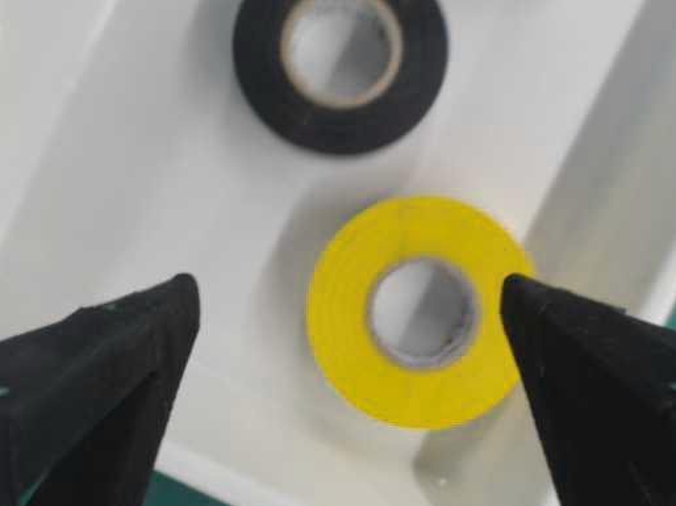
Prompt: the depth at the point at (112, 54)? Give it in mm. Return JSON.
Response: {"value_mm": 280}

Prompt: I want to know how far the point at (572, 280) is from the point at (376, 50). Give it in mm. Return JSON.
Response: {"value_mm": 101}

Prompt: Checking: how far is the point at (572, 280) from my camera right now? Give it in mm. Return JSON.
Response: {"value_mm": 282}

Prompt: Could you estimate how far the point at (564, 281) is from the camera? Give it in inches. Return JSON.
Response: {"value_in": 11.2}

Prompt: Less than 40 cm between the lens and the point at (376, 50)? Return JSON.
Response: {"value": true}

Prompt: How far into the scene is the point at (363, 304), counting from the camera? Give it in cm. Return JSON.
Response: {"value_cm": 26.8}

